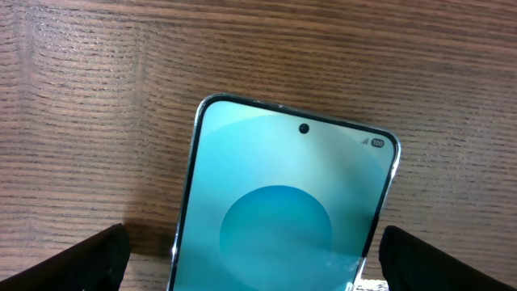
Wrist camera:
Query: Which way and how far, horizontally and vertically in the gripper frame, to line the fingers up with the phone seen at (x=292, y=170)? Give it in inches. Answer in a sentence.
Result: It's 0.5 inches to the right and 1.0 inches up in the gripper's frame.
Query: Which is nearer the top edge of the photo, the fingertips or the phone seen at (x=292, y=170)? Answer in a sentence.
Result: The phone seen at (x=292, y=170) is nearer the top of the photo than the fingertips.
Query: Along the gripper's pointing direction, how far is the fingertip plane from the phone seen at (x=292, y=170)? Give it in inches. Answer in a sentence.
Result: It's 0.3 inches.
